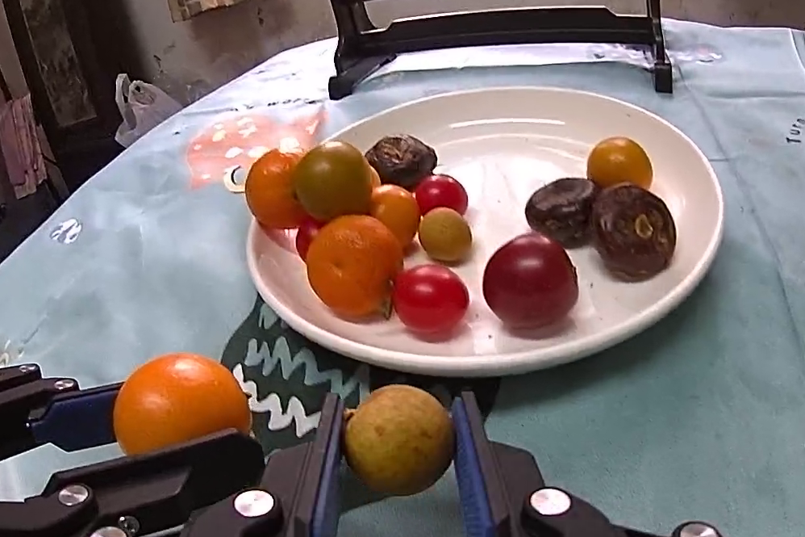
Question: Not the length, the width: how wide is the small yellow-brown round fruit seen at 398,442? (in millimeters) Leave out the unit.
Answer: 25

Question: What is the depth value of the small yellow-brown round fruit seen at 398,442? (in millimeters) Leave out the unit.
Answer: 104

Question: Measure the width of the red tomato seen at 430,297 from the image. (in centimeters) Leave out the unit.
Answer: 3.2

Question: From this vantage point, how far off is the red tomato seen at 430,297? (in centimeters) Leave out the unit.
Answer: 20.3

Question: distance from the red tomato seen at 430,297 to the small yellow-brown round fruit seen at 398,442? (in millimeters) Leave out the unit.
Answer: 104

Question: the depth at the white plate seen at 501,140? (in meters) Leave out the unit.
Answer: 0.335

